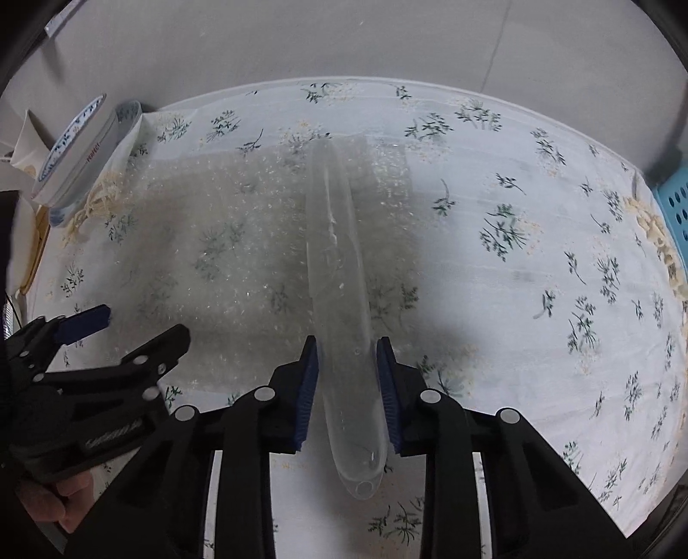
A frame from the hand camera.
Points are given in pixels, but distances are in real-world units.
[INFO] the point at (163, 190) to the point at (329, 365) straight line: 8.1 in
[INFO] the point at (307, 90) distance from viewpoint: 8.1 in
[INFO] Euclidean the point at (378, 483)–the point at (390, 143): 9.1 in
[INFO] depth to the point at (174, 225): 6.7 in
